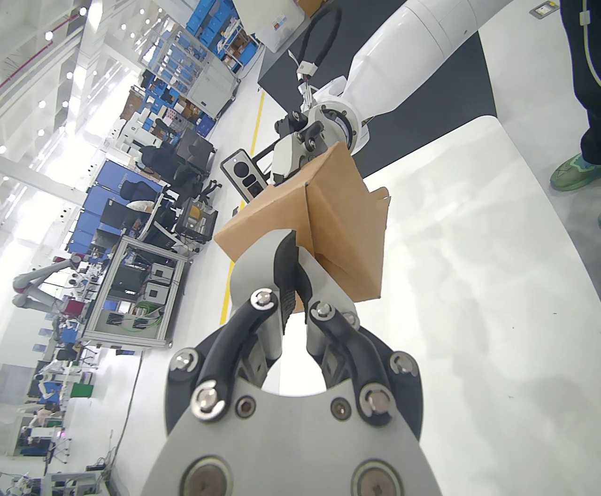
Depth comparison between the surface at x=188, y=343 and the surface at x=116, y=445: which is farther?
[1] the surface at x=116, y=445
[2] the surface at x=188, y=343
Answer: 1
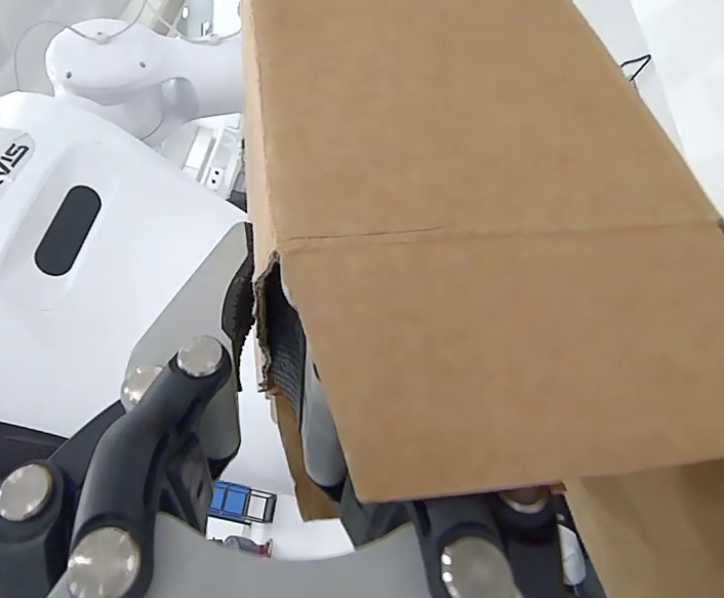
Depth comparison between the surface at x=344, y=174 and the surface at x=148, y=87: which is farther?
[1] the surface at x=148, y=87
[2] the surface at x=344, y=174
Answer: 1
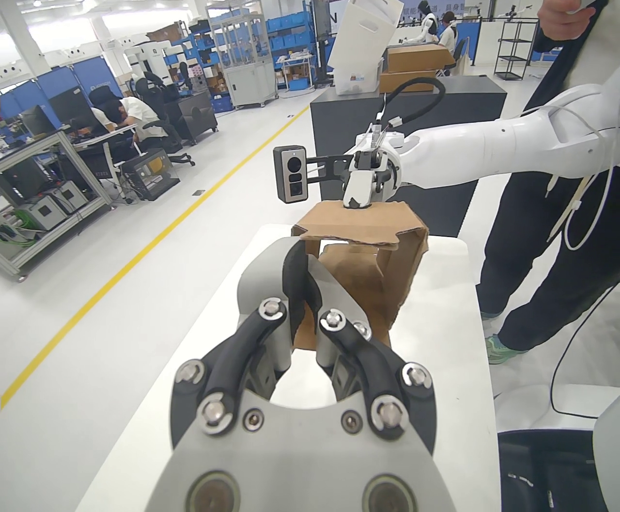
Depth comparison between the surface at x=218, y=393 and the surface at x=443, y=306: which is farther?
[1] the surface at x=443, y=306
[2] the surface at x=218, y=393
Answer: 1
